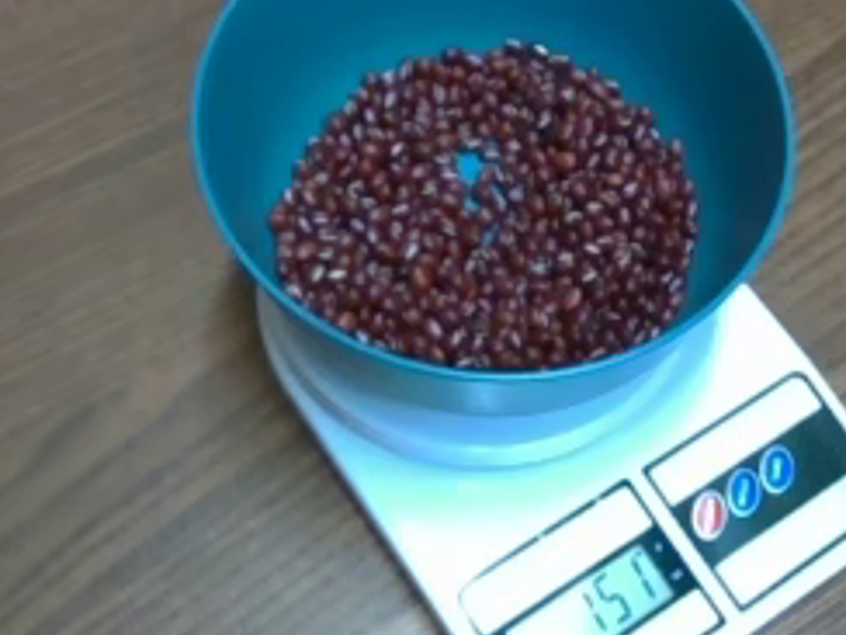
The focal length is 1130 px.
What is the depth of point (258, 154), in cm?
33.5
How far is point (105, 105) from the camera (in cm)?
42.0
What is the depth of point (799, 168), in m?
0.439
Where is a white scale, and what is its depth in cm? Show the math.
Position in the image: (611, 529)
Edges: (392, 545), (758, 301)
Size in the image = √((758 − 392)² + (545 − 301)²) = 440 px
True size ≈ 14.9 cm
Depth = focal length × true size ÷ size in the image = 1130 × 14.9 ÷ 440 = 38.3 cm
